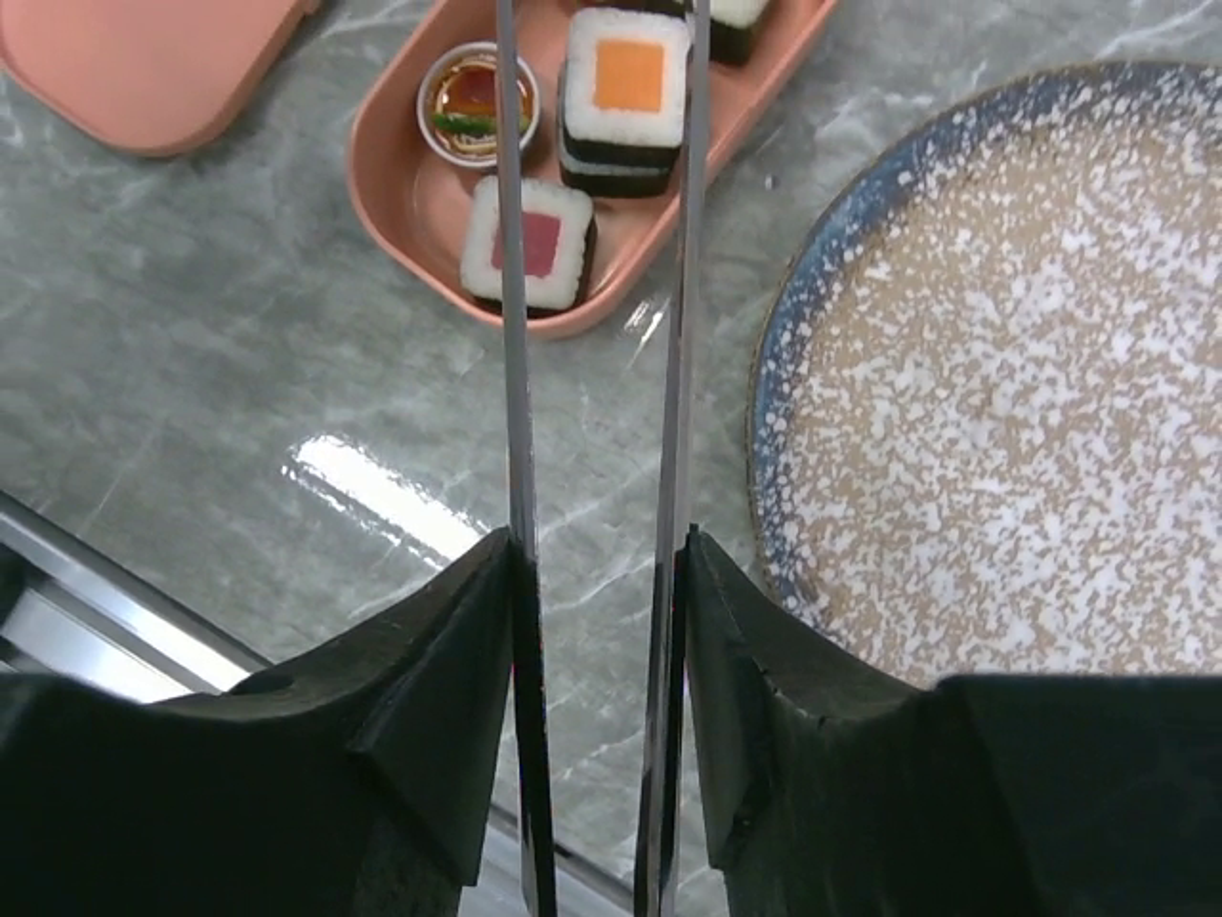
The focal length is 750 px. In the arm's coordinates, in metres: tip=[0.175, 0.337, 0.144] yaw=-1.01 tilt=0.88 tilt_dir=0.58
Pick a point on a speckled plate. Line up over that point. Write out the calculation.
Speckled plate: pixel (986, 419)
Where the gripper would land: (624, 504)
Offset right in the image ≈ 0.132 m
Offset up in the image ≈ 0.032 m
Image right, in the arm's axes = (cos(yaw), sin(yaw)) = (cos(-1.01), sin(-1.01)) = (0.532, -0.847)
Image up, in the arm's axes = (-sin(yaw), cos(yaw)) = (0.847, 0.532)
Move = offset right * image right + offset up * image up = 0.132 * (0.532, -0.847) + 0.032 * (0.847, 0.532) = (0.097, -0.095) m
New position = tip + move = (0.175, 0.337) + (0.097, -0.095) = (0.272, 0.242) m
Length of the move = sqrt(0.097^2 + (-0.095)^2) = 0.136 m
Already lined up (within 0.02 m)? 0.136 >= 0.02, so no
